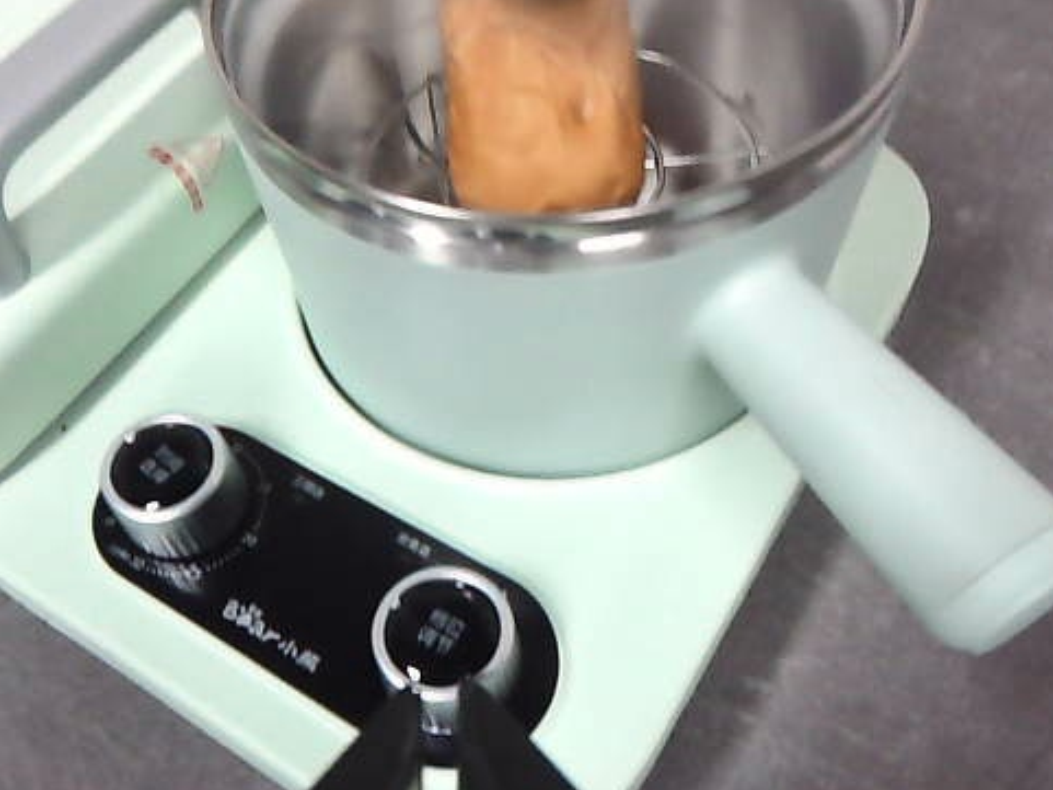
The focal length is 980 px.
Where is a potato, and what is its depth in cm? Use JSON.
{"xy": [539, 101], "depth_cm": 22.7}
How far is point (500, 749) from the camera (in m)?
0.101
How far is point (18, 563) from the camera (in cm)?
26.5
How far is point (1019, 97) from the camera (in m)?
0.394
